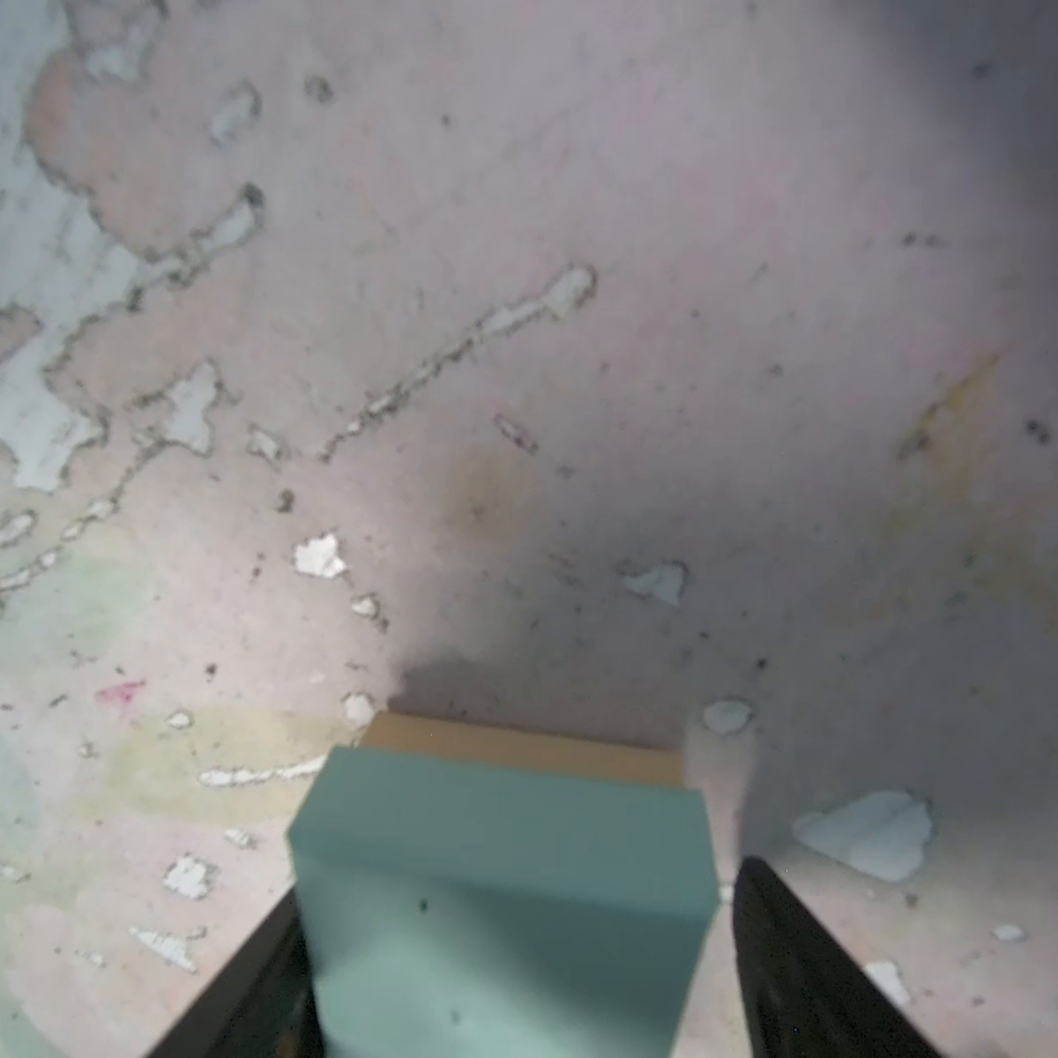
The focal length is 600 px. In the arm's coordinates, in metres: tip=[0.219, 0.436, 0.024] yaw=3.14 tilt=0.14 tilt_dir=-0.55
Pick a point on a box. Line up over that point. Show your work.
Box: at (510, 825)
Spot straight below the gripper: (524, 887)
Gap right in the picture ≈ 0.000 m
Gap up in the picture ≈ 0.024 m
Picture right, in the arm's axes = (cos(yaw), sin(yaw)) = (cos(3.14), sin(3.14)) = (-1.000, 0.002)
Picture up, in the arm's axes = (-sin(yaw), cos(yaw)) = (-0.002, -1.000)
Move = gap right × picture right + gap up × picture up = 0.000 × (-1.000, 0.002) + 0.024 × (-0.002, -1.000) = (0.000, -0.024) m
Goal = tip + move = (0.219, 0.436) + (0.000, -0.024) = (0.219, 0.412) m
Distance to move = √(0.000² + (-0.024)²) = 0.024 m
Lined up to begin with (within 0.02 m)? 0.024 ≥ 0.02, so no
